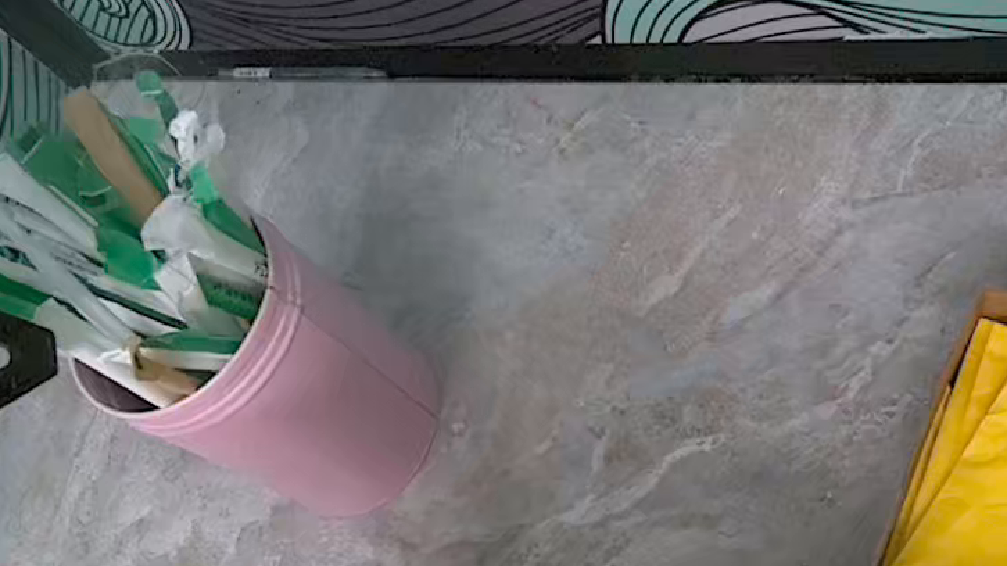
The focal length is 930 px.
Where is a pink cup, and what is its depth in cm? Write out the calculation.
Pixel: (314, 415)
Endpoints: (209, 460), (350, 297)
Size in the image = √((350 − 209)² + (460 − 297)²) = 216 px
True size ≈ 9.6 cm
Depth = focal length × true size / size in the image = 930 × 9.6 / 216 = 41.3 cm
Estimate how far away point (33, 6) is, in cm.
71.4
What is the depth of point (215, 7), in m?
0.667
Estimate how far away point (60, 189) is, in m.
0.388
